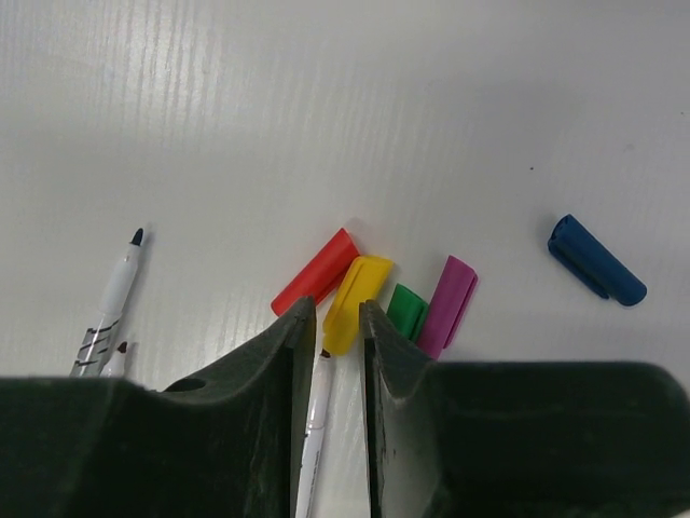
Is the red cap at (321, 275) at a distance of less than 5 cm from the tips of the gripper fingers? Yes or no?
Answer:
Yes
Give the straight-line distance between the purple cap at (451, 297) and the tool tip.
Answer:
4.2 cm
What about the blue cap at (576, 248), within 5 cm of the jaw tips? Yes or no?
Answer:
No
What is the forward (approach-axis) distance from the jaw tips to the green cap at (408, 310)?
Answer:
0.6 cm
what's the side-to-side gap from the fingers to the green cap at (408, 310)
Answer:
Right 2.4 cm
